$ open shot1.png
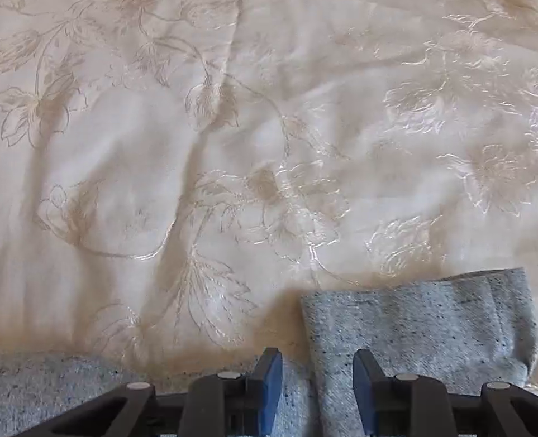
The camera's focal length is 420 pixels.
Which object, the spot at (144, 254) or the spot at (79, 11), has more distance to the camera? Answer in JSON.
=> {"value": "spot at (79, 11)"}
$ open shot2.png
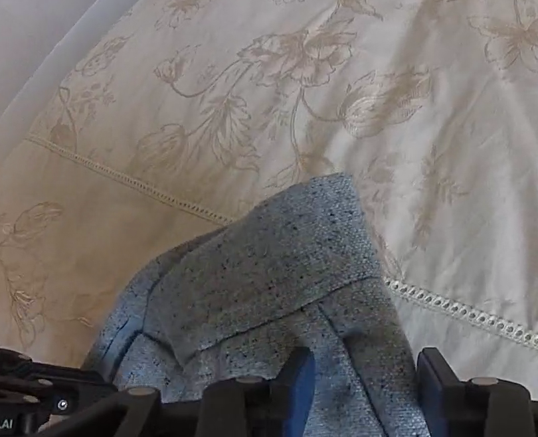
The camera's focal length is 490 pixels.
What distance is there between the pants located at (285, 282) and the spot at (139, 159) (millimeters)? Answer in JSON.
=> {"value_mm": 244}
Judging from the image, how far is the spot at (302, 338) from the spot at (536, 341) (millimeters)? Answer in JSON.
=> {"value_mm": 107}
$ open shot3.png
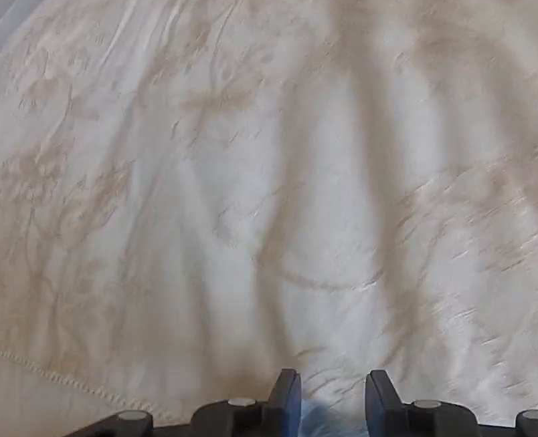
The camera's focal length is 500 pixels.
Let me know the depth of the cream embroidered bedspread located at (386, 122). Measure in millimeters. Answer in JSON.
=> {"value_mm": 230}
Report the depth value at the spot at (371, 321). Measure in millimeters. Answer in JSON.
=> {"value_mm": 188}
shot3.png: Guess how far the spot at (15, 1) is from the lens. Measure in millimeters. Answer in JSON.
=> {"value_mm": 1265}
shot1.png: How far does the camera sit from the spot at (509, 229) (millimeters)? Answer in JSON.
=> {"value_mm": 233}
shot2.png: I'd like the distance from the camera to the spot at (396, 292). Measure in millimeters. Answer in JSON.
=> {"value_mm": 224}
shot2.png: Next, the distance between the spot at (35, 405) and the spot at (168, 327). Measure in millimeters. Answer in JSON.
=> {"value_mm": 70}
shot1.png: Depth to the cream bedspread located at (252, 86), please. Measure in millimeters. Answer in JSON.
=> {"value_mm": 271}
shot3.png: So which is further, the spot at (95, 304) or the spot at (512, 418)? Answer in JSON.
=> {"value": "spot at (95, 304)"}
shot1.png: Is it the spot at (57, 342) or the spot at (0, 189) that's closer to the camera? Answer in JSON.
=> {"value": "spot at (57, 342)"}
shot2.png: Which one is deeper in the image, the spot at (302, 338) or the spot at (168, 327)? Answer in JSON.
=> {"value": "spot at (168, 327)"}
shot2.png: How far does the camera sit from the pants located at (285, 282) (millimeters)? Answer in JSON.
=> {"value_mm": 156}
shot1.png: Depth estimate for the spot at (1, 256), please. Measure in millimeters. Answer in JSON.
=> {"value_mm": 191}
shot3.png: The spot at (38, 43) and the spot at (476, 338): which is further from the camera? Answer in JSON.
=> {"value": "spot at (38, 43)"}
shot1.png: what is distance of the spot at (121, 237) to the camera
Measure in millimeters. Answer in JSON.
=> {"value_mm": 204}
